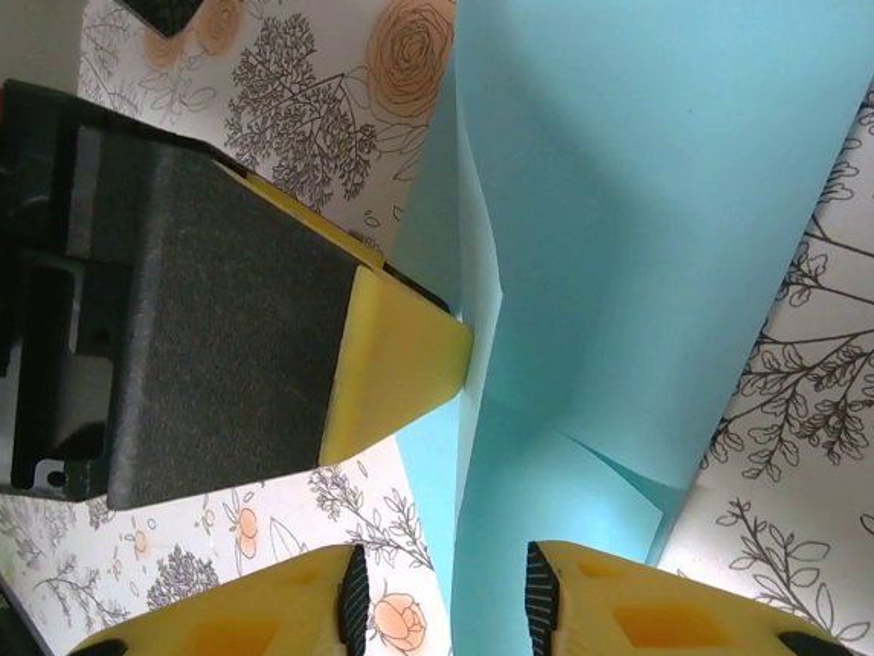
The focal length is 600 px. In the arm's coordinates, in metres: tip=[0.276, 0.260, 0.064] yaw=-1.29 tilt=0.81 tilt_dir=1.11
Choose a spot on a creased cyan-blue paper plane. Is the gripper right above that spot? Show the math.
Creased cyan-blue paper plane: pixel (638, 133)
Going straight down, the gripper lands at: (587, 511)
Offset right in the picture ≈ 0.017 m
Offset up in the picture ≈ 0.083 m
Picture right, in the arm's axes = (cos(yaw), sin(yaw)) = (cos(-1.29), sin(-1.29)) = (0.277, -0.961)
Picture up, in the arm's axes = (-sin(yaw), cos(yaw)) = (0.961, 0.277)
Move = offset right × picture right + offset up × picture up = 0.017 × (0.277, -0.961) + 0.083 × (0.961, 0.277) = (0.084, 0.007) m
Target = tip + move = (0.276, 0.260) + (0.084, 0.007) = (0.360, 0.267) m
Length of the move = √(0.084² + 0.007²) = 0.084 m
Lined up (within 0.02 m)? 0.084 ≥ 0.02, so no
